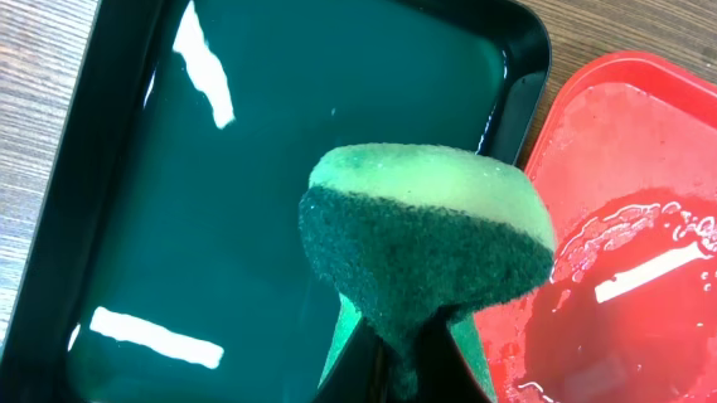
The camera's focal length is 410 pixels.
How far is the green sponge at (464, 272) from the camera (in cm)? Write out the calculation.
Physical size ≈ 4.4 cm
Endpoints: (316, 272), (548, 272)
Size in the image = 548 − 316 = 232 px
Distance from the camera = focal length × physical size ÷ size in the image = 410 × 4.4 ÷ 232 = 7.8 cm
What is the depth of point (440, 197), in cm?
7.4
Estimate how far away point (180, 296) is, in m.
0.216
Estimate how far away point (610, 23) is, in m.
0.231
